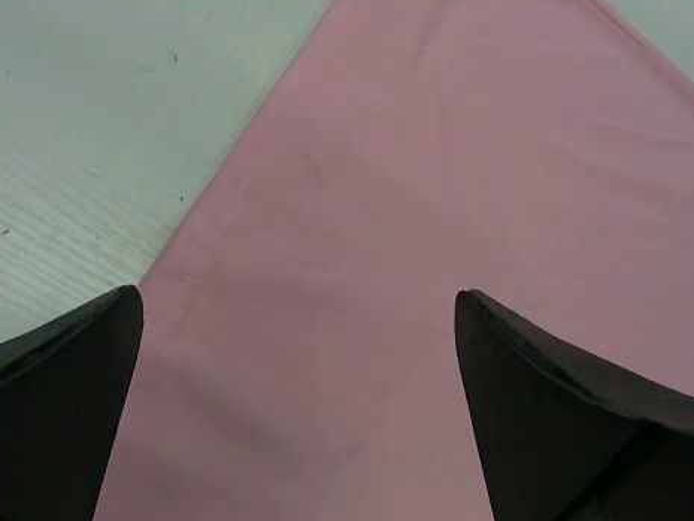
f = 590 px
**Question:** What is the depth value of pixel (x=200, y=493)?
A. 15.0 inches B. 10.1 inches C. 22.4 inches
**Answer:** B. 10.1 inches

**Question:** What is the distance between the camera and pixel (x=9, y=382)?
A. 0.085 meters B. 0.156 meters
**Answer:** A. 0.085 meters

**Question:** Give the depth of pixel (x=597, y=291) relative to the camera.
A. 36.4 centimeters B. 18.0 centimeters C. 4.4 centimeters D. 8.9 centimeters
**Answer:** A. 36.4 centimeters

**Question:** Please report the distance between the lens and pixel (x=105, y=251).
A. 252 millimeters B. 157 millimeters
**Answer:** A. 252 millimeters

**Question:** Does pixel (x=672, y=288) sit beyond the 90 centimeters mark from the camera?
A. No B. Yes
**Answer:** A. No

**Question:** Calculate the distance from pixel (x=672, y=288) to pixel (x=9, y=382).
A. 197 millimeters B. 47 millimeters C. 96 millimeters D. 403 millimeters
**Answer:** D. 403 millimeters

